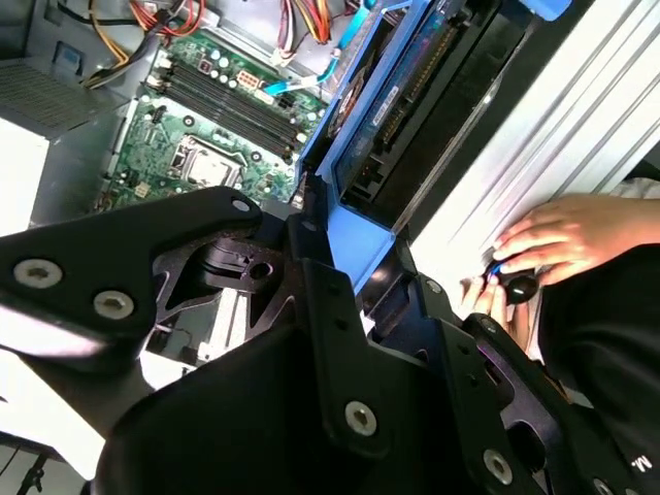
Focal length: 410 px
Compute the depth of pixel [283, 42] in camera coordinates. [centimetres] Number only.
37.5

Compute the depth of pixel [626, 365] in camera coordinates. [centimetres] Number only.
65.6

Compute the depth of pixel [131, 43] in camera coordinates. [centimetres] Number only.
38.2

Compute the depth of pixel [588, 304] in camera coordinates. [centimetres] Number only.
72.4

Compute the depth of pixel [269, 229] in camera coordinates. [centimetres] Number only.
11.3

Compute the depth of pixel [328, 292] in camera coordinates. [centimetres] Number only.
8.8

